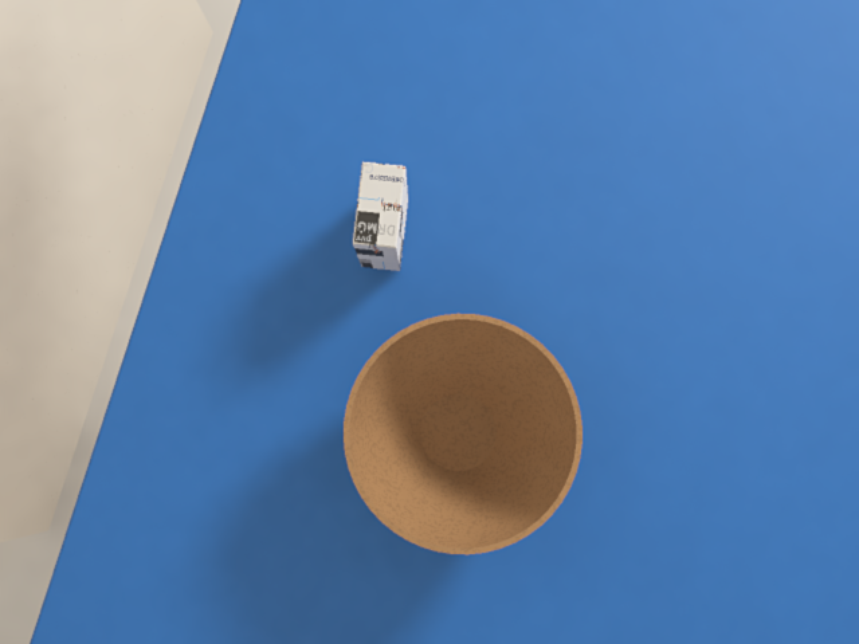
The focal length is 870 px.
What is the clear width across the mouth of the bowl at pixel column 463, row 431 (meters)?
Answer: 0.12 m
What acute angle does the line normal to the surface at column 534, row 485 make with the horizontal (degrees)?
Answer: 28°
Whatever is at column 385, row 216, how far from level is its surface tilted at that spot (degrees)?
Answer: 0°
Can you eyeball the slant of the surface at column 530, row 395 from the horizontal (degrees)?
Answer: 57°
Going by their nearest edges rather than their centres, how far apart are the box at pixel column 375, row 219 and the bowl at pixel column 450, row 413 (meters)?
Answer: 0.04 m
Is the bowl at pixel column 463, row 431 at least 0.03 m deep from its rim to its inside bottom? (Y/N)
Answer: Y
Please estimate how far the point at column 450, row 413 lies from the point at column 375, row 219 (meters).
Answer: 0.13 m
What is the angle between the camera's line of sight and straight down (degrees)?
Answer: 8°
